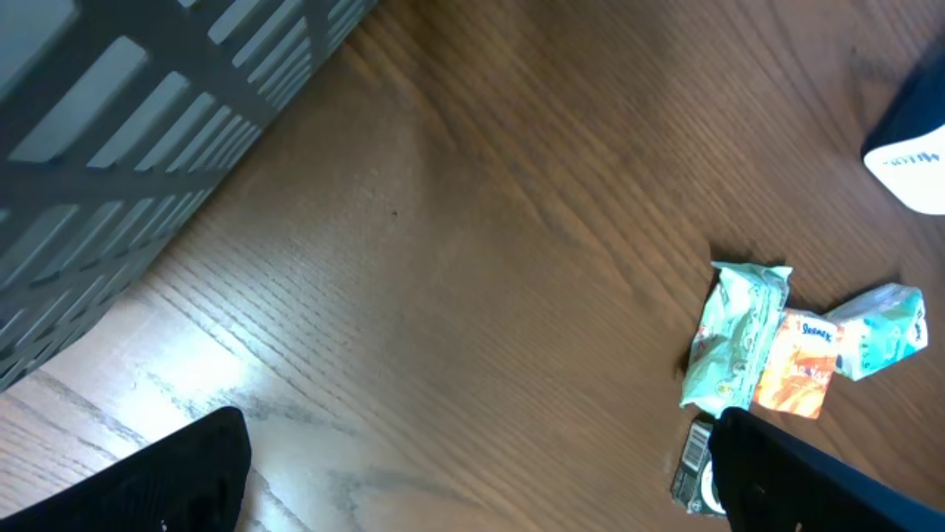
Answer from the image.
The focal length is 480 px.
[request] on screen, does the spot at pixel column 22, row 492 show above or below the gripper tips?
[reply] Below
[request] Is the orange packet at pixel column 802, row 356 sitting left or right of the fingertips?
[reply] Right
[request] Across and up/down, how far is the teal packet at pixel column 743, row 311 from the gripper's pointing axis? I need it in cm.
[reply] Right: 18.6cm / down: 10.1cm
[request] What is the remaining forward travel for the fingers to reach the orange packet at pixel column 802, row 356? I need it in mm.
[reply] 214mm
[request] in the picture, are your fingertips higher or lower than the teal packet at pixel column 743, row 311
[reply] Lower
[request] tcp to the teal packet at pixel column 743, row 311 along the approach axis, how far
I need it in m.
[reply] 0.213m
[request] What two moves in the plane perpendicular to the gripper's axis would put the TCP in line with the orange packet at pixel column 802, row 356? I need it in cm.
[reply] Right: 24.0cm / down: 14.0cm
